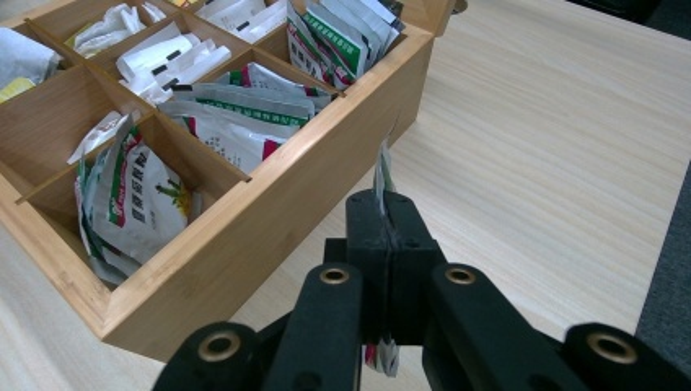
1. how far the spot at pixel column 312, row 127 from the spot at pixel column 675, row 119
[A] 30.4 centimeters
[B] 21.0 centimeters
A
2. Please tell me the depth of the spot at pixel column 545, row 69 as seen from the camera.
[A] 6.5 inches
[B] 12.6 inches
B
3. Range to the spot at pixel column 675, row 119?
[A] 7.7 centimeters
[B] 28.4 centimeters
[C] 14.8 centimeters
B
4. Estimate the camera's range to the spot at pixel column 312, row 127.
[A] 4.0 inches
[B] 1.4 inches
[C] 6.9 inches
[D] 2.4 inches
C
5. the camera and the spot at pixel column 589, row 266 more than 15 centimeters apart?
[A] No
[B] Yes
B
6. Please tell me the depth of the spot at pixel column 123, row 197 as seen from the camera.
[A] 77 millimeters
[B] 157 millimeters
B
